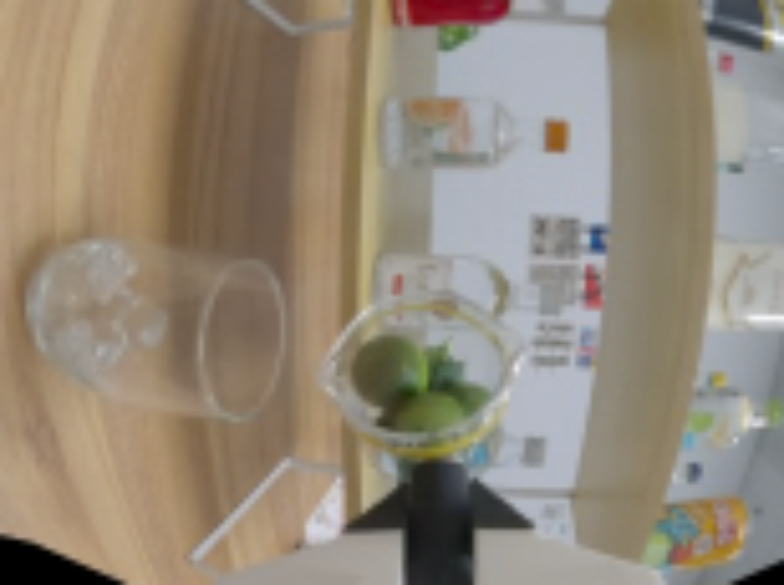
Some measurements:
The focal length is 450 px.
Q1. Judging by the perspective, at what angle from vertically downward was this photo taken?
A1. 76°

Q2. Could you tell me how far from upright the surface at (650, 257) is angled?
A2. 89°

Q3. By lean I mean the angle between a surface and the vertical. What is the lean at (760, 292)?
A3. 2°

